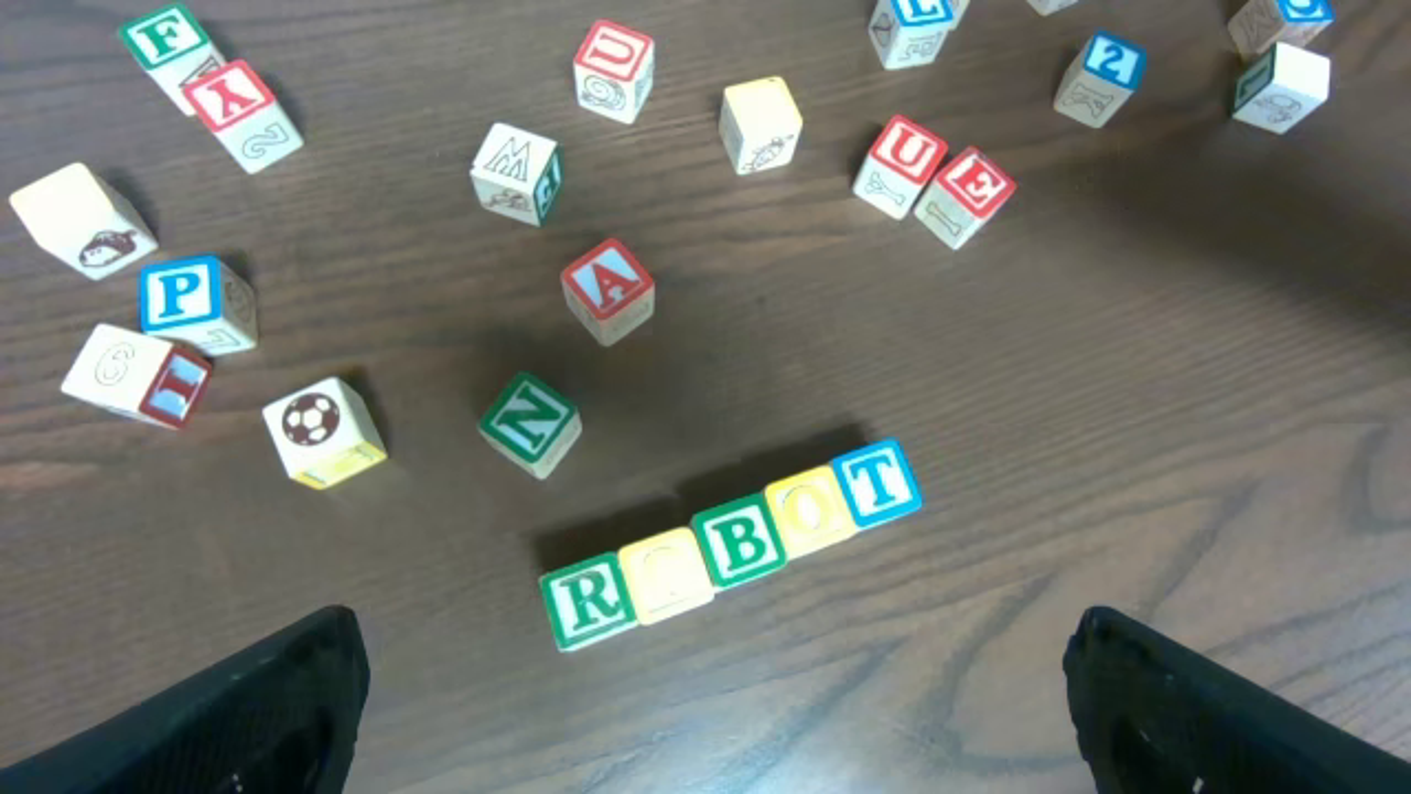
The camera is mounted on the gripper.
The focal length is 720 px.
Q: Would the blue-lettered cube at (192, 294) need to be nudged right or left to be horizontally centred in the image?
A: right
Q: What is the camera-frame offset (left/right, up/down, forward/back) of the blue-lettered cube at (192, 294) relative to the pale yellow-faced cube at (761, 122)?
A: left by 23.0 cm, down by 8.7 cm and back by 5.1 cm
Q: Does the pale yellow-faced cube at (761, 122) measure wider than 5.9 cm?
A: nope
